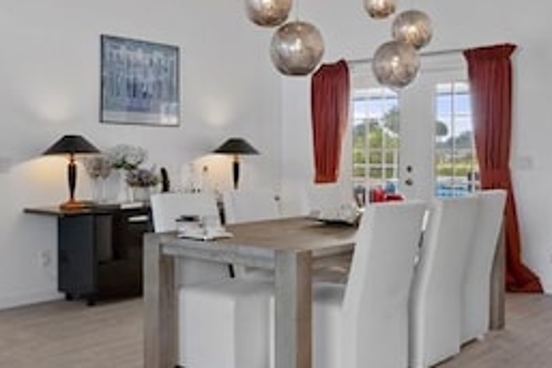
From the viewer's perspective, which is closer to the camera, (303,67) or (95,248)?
(303,67)

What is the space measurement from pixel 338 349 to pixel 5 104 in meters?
3.47

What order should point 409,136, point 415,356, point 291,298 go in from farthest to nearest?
point 409,136 > point 415,356 > point 291,298

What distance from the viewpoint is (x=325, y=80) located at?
26.0 feet

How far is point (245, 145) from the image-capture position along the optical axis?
24.7 ft

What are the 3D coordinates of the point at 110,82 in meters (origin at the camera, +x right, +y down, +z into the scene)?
(-1.52, -0.93, 6.40)

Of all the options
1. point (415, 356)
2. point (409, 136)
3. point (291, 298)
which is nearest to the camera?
point (291, 298)

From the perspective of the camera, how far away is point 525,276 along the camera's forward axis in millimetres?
6550

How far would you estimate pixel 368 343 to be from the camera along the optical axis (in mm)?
3683

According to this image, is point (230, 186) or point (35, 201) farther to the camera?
point (230, 186)

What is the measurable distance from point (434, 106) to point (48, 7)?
3.84 m

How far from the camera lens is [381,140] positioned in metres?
7.79

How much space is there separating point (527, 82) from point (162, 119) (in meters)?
3.34

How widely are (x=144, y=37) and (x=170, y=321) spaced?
11.8ft

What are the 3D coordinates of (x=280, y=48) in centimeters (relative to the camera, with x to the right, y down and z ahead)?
(1, -67, 357)

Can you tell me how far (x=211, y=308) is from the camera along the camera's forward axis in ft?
12.7

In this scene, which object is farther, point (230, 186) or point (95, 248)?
point (230, 186)

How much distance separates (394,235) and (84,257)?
2.98 metres

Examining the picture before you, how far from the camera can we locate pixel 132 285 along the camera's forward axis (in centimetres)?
604

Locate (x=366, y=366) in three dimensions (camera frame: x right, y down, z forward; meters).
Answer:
(0.43, 0.90, 3.69)

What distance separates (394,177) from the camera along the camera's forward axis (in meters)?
7.71

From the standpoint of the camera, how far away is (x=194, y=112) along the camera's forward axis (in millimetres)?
7377

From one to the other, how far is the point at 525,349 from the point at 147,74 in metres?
4.03
